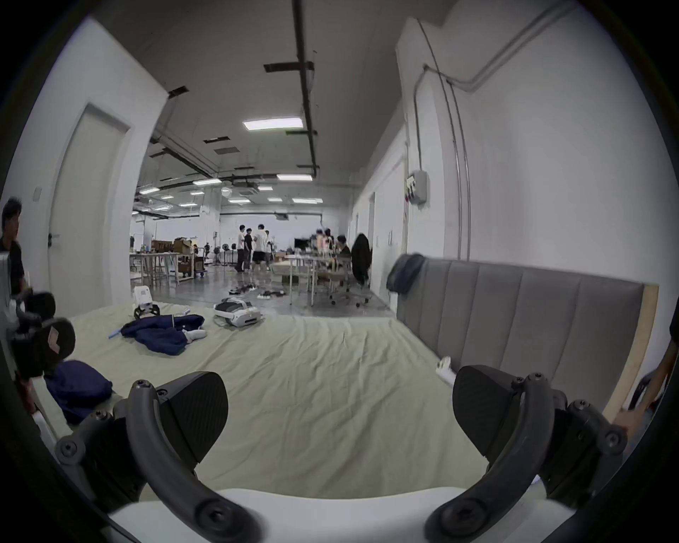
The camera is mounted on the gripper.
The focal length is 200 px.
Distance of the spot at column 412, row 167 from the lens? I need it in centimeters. ~235.7 cm
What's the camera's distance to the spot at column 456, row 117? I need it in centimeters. ~159.4 cm
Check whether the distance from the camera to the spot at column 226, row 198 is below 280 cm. No
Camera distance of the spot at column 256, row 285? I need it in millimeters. ~4525 mm
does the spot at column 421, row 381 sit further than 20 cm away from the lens Yes
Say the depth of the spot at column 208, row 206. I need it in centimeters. ~584.8 cm
